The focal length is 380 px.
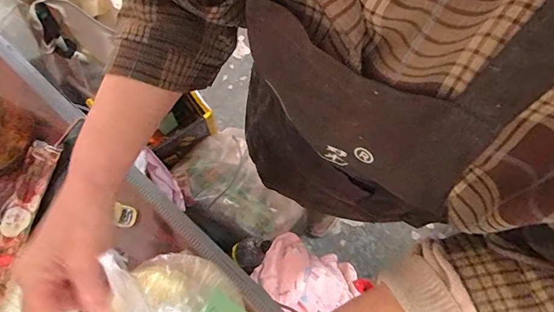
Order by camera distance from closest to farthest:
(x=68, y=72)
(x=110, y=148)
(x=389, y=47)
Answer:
1. (x=389, y=47)
2. (x=110, y=148)
3. (x=68, y=72)

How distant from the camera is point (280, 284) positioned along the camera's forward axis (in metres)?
0.769

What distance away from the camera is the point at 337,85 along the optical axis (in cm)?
21.3

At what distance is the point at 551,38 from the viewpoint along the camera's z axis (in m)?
0.143

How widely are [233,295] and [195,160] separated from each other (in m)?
0.684

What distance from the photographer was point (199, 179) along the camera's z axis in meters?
0.957

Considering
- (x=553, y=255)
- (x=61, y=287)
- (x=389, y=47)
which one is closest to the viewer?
(x=389, y=47)

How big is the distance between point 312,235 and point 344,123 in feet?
3.182

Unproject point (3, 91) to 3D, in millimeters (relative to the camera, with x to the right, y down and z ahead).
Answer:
(-398, -94, 531)

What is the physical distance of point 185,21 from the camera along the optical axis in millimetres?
325

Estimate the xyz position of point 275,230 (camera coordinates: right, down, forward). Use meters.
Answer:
(-0.006, 0.185, 0.940)

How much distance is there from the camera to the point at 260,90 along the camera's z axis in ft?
1.759

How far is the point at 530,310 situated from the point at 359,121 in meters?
0.156

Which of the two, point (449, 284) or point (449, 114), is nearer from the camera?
point (449, 114)

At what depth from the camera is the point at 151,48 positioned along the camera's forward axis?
1.048 ft

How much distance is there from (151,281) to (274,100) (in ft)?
0.852

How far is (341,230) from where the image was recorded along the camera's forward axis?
1175 millimetres

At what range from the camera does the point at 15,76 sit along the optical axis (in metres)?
0.544

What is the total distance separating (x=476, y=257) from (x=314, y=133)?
137mm

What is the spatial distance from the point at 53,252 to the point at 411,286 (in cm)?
25.6

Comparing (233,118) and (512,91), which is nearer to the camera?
(512,91)

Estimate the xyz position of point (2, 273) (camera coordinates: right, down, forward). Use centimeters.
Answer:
(-31.3, 13.4, 41.8)

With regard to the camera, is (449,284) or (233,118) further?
(233,118)
